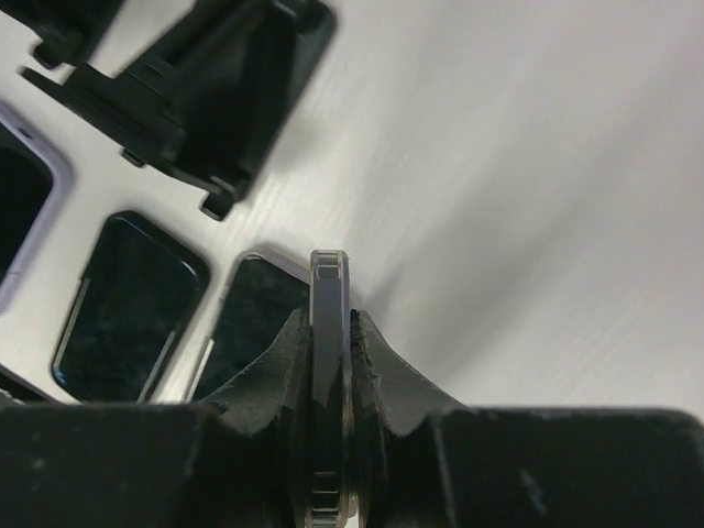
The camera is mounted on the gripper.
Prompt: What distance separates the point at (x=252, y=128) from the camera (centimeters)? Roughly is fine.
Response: 24 centimeters.

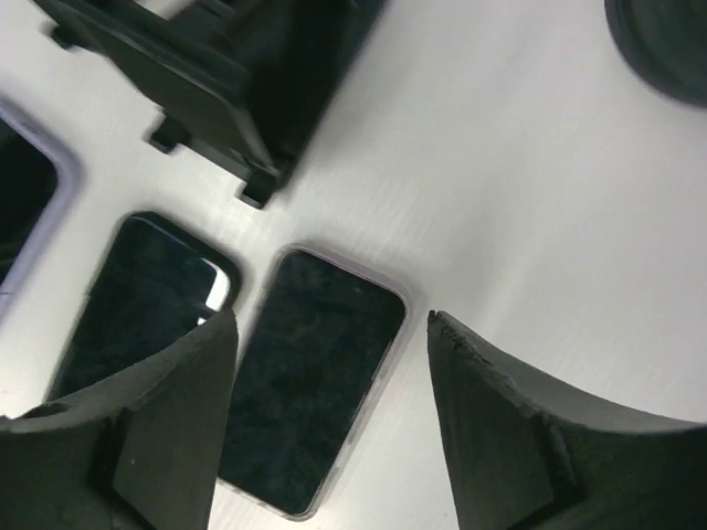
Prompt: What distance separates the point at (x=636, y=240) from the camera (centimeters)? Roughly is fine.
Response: 22 centimeters.

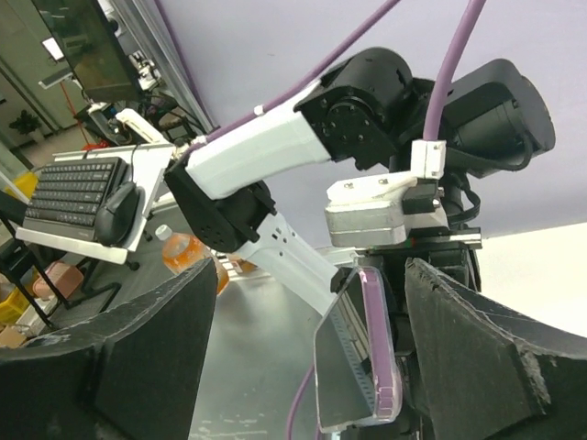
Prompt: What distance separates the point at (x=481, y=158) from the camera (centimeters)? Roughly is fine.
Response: 27 centimeters.

